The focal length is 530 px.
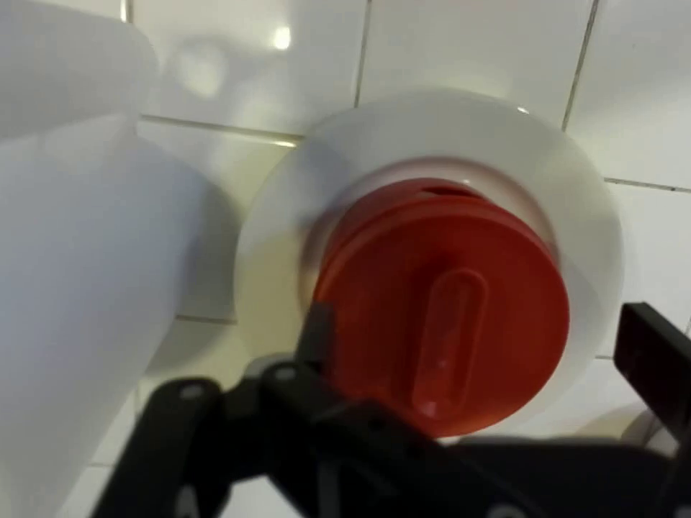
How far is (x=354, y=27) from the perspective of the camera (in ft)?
0.848

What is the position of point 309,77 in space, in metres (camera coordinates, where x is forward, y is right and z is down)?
(0.267, -0.018, -0.091)

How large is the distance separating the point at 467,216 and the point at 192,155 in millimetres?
156

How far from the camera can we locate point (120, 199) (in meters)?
0.283

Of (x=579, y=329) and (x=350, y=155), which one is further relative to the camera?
(x=579, y=329)

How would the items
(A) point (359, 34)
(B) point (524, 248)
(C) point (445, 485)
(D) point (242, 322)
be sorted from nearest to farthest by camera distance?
(C) point (445, 485)
(B) point (524, 248)
(A) point (359, 34)
(D) point (242, 322)

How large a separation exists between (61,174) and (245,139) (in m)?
0.094

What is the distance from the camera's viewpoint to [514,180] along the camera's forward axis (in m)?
0.270

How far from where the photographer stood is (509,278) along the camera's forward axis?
20.5 cm

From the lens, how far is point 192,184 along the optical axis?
0.286m

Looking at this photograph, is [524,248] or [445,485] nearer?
[445,485]

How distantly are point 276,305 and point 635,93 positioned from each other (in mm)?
222

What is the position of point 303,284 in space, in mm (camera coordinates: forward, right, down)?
(293, -23, 14)

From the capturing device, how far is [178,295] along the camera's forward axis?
0.308 metres

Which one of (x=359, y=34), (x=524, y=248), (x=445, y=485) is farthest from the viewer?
(x=359, y=34)

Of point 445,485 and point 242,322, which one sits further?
point 242,322

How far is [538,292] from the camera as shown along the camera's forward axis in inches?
8.15

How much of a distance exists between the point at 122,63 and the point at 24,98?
52 mm

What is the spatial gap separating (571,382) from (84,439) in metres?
0.303

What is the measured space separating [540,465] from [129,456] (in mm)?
70

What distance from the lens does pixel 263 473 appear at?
0.387 ft

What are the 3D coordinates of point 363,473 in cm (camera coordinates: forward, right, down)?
(8.4, 0.3, 3.4)

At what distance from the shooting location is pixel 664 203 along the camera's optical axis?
0.942 ft
